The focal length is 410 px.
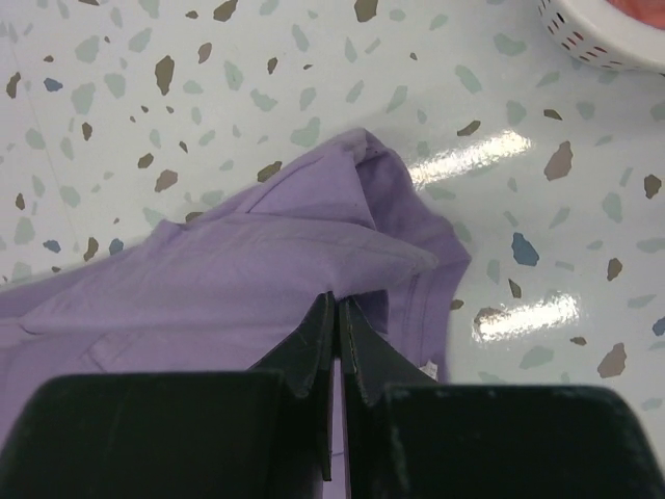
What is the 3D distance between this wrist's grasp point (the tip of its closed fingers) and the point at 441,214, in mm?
122

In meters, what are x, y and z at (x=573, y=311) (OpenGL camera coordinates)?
(0.135, -0.032, -0.236)

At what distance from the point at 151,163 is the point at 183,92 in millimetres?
54

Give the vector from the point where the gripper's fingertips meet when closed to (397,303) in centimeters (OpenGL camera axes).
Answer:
(3.5, -1.0, -9.0)

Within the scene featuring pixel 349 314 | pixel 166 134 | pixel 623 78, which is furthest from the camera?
pixel 166 134

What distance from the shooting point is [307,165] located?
22.6 centimetres

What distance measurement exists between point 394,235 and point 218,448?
0.215m

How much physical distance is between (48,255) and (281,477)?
0.343m

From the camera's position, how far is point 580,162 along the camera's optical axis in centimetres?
22.7

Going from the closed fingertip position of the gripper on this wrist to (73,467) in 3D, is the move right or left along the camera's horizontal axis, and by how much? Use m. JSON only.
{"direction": "left", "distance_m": 0.018}

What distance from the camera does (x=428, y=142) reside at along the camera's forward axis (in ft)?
0.796

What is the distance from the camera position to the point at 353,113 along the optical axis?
0.250 m

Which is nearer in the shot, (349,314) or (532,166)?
(349,314)

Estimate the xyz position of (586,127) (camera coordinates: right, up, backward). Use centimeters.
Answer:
(13.6, 7.1, -22.4)

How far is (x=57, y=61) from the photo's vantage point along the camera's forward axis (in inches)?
11.39

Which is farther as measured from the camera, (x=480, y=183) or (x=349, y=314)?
(x=480, y=183)

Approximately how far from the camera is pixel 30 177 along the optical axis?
1.003 feet

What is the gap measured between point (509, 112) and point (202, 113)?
0.193 m

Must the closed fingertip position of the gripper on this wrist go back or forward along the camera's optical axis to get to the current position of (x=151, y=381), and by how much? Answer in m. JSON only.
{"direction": "back", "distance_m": 0.116}

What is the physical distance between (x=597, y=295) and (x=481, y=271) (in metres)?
0.066

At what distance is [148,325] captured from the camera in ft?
0.868

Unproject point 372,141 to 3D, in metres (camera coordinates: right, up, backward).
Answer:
(0.019, 0.067, -0.240)

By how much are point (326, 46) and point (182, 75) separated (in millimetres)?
100

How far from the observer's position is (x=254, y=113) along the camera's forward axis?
0.863 ft

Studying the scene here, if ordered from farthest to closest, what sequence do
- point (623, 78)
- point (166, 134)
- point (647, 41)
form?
point (166, 134), point (623, 78), point (647, 41)

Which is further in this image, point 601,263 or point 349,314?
point 601,263

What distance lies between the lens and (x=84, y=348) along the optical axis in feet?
0.962
